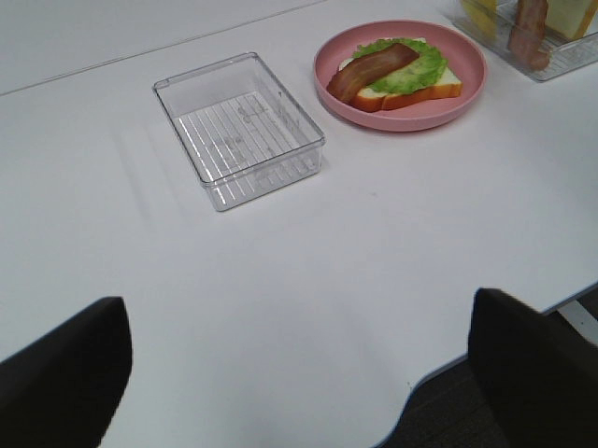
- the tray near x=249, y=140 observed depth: 54.0 cm
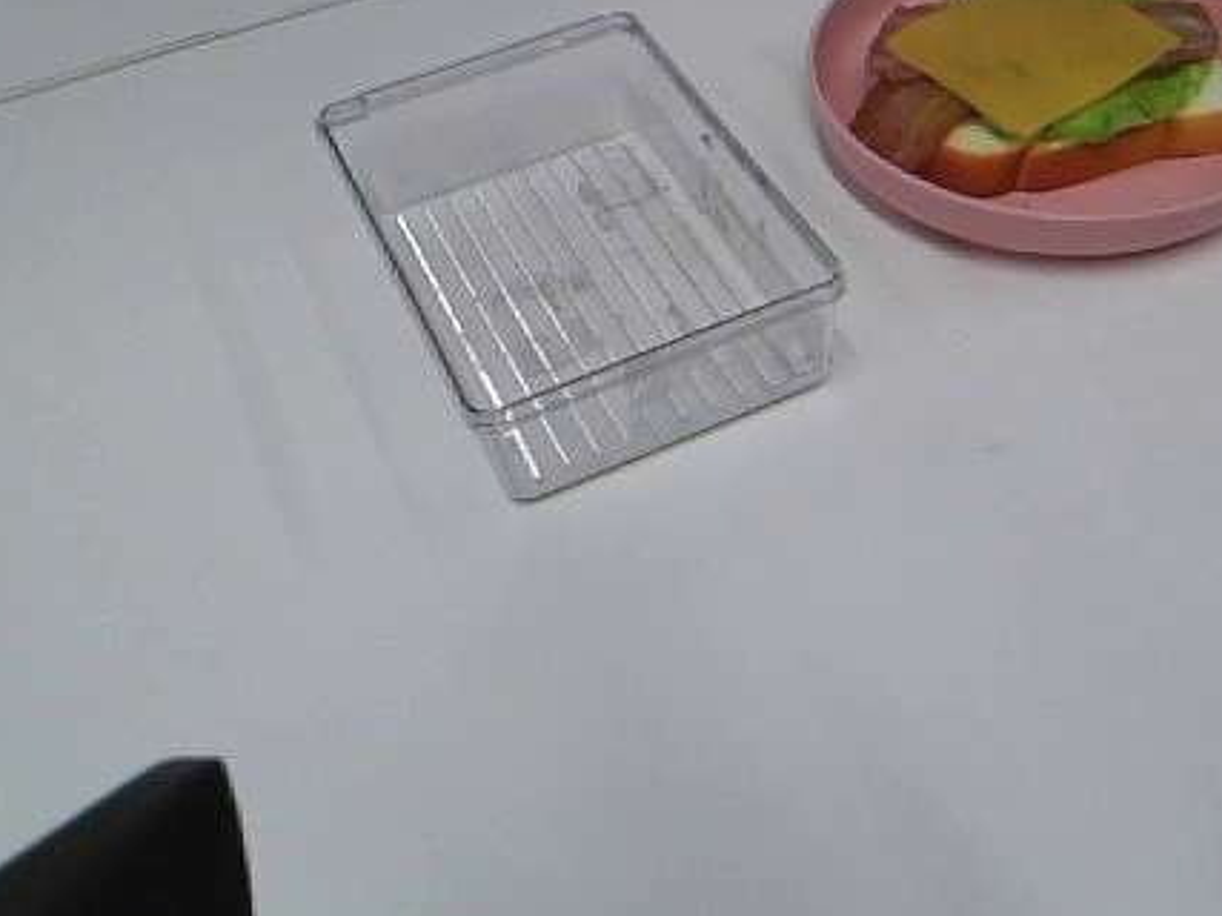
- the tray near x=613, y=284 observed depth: 53.9 cm
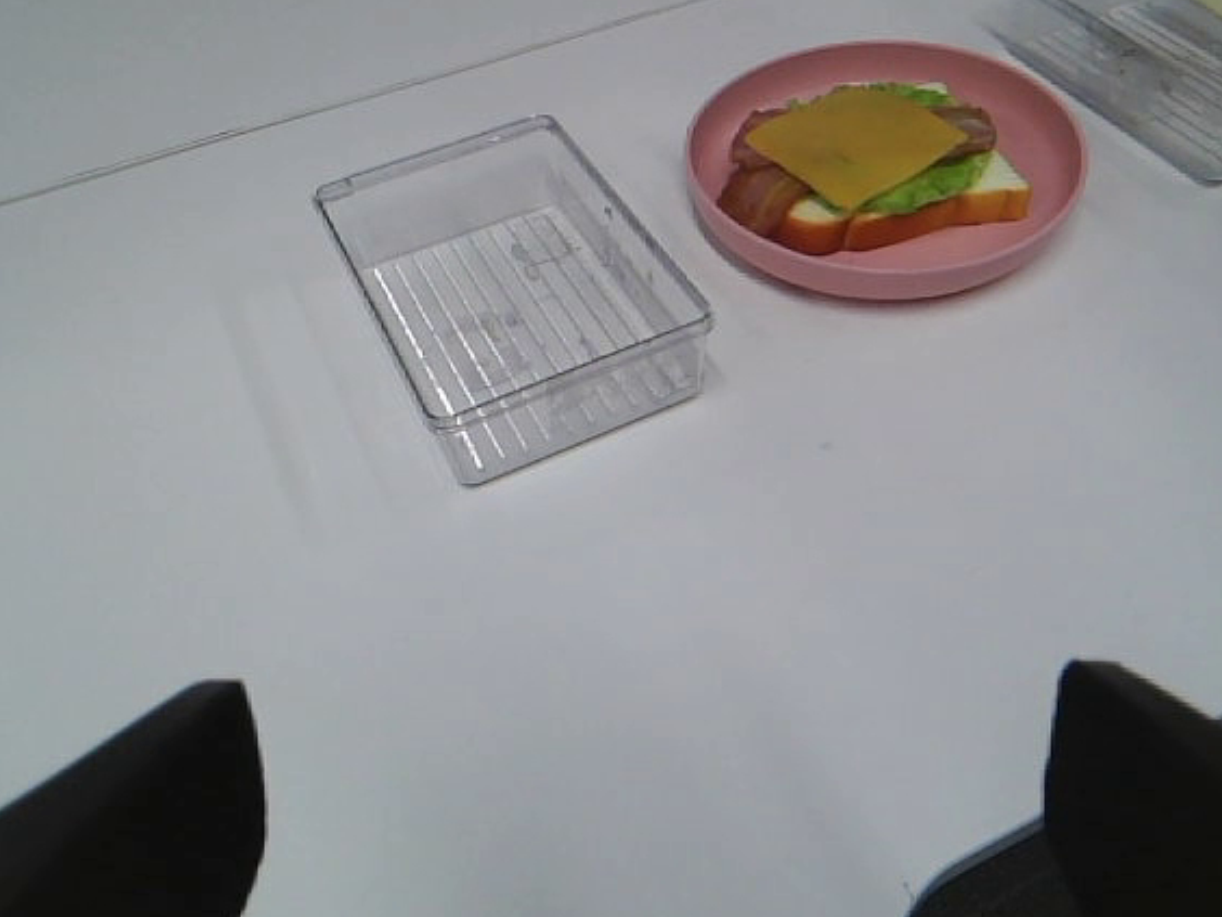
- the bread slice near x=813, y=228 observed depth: 54.5 cm
